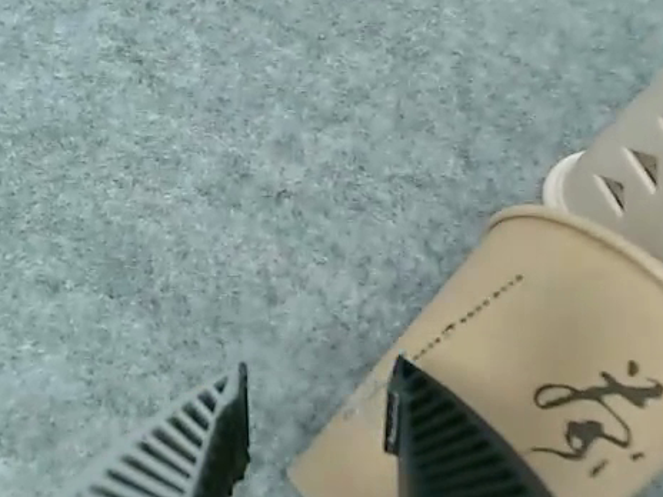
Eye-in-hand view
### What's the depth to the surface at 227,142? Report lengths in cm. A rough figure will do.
The camera is 21 cm from the surface at 227,142.

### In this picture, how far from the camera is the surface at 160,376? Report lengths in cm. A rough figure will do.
Approximately 17 cm.

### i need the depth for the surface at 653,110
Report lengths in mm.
Around 176 mm.

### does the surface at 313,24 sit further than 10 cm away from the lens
Yes

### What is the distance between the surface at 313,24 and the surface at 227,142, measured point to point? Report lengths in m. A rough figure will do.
Close to 0.06 m.

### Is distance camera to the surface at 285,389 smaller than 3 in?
No

